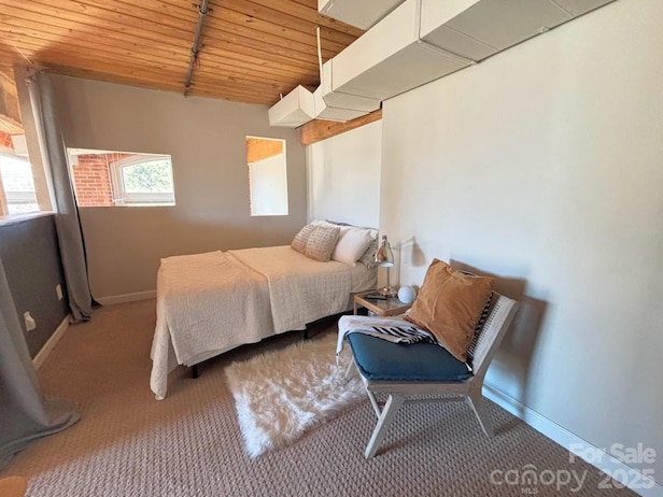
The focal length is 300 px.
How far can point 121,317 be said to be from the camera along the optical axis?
3.16 meters

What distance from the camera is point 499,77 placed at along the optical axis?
1.68 meters

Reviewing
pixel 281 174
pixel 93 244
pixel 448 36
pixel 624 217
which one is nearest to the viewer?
pixel 624 217

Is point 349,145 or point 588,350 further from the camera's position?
point 349,145

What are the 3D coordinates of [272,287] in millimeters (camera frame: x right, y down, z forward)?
(-457, 308, 2339)

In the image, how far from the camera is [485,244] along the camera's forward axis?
1.85 meters

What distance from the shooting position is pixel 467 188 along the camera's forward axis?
1.92m

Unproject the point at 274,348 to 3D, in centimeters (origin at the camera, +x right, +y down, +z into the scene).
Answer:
(-47, 83, 249)

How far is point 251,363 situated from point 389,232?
1554 mm

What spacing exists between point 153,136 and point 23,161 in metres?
1.47

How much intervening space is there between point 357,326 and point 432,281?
54cm

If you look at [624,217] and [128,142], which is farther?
[128,142]

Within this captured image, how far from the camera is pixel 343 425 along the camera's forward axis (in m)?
1.67

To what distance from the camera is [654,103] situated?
1.16 m

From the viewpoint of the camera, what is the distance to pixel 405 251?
2504mm

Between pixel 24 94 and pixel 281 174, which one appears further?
pixel 281 174

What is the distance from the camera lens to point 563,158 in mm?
1444

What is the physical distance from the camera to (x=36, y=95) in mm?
2664

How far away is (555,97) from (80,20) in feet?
10.5

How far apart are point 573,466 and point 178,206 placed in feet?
13.7

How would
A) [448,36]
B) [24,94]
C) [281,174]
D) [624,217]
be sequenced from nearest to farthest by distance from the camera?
1. [624,217]
2. [448,36]
3. [24,94]
4. [281,174]

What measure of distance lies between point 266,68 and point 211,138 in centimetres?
124

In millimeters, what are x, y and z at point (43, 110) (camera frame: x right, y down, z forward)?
(-2603, -1252, 2733)
